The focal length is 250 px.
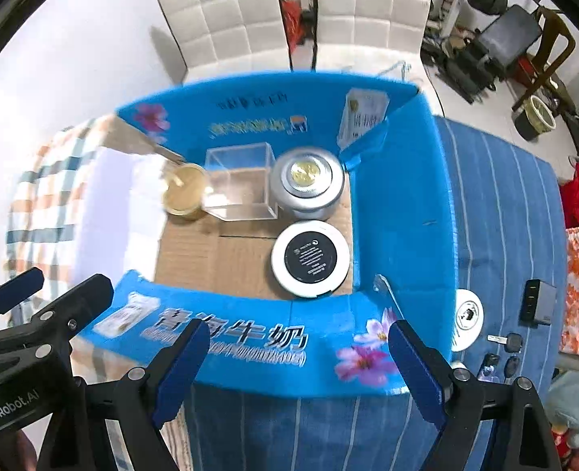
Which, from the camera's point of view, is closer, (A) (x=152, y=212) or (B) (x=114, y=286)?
(B) (x=114, y=286)

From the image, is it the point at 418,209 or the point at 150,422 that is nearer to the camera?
the point at 150,422

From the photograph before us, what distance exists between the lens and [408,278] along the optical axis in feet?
0.59

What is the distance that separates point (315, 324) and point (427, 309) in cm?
9.9

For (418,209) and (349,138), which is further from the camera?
(349,138)

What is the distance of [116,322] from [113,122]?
225 mm

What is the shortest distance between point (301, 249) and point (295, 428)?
214 mm

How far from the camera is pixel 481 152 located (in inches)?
10.68

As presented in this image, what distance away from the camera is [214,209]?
9.80 inches

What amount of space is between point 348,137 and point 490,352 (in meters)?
0.33

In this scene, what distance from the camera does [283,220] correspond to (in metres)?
0.28

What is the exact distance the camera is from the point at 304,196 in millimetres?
223

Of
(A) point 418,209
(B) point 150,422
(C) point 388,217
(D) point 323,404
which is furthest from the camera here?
(D) point 323,404

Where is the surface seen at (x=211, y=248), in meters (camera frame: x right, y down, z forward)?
(-0.092, 0.015, 0.283)

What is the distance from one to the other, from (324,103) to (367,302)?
0.20 m

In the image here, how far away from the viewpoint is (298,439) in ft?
0.74

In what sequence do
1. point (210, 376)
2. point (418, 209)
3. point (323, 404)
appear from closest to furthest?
point (210, 376)
point (418, 209)
point (323, 404)

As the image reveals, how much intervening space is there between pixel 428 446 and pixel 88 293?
1.312 feet

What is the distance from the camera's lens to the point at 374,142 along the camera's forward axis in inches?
9.07

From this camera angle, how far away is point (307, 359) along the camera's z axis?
16.8cm

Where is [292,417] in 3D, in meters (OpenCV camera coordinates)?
(0.002, 0.211, 0.234)

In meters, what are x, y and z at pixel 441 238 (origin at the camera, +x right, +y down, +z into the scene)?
(0.107, 0.000, 0.152)

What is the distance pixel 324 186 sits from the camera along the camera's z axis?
22.4 cm
